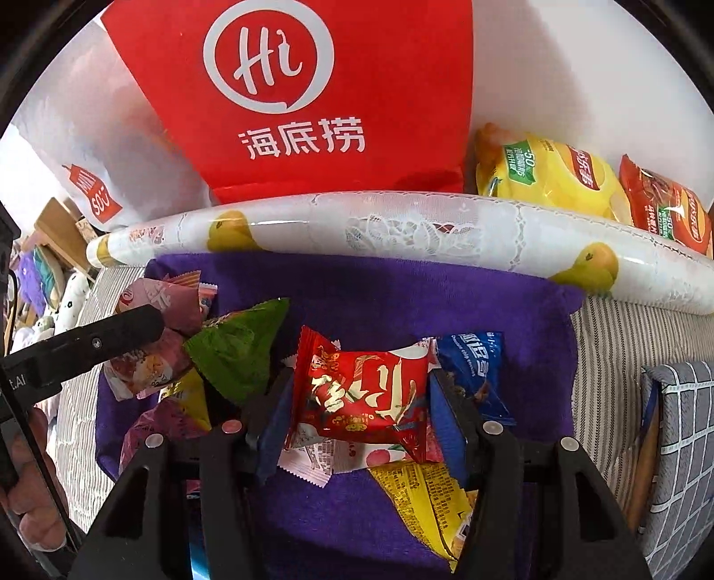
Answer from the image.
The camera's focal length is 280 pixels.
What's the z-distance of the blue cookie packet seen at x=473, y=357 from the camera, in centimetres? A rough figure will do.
Approximately 15 cm
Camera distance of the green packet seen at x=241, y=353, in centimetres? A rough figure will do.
Approximately 14 cm
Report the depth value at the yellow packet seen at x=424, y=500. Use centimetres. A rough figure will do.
Approximately 10 cm
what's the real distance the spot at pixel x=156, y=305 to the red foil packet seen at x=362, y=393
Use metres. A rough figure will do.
Approximately 0.11 m
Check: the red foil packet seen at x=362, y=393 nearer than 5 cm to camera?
No
